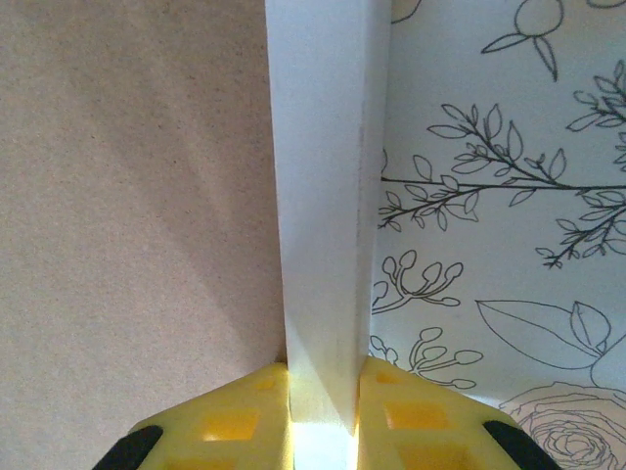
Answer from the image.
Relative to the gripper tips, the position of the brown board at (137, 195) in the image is higher.
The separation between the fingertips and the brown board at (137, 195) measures 6.5 cm.
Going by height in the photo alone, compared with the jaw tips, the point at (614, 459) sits lower.
